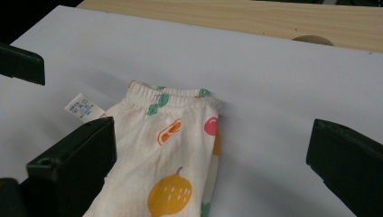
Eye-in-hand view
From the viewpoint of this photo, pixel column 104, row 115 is 19.6 cm away.
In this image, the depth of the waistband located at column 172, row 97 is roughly 18.5 cm.
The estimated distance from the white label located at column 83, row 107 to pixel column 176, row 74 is 10.2 cm.
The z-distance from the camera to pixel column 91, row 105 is 18.6 cm.
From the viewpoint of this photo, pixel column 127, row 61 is 26.9 cm away.
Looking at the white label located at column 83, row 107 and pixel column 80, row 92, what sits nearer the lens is the white label located at column 83, row 107.
